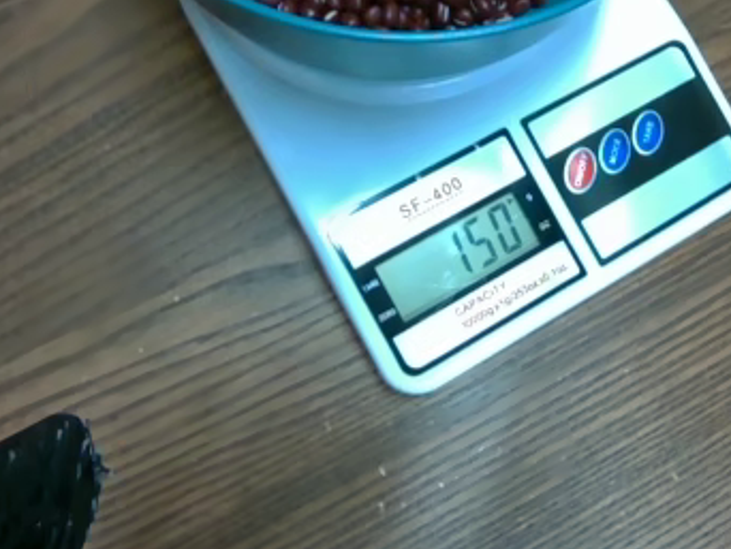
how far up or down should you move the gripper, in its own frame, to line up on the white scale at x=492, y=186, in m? down by 0.021
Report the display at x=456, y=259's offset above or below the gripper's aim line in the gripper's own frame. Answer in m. down by 0.040
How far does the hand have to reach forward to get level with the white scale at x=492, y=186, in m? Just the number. 0.137
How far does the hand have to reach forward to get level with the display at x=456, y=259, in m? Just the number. 0.123
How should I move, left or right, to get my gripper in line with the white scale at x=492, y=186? right
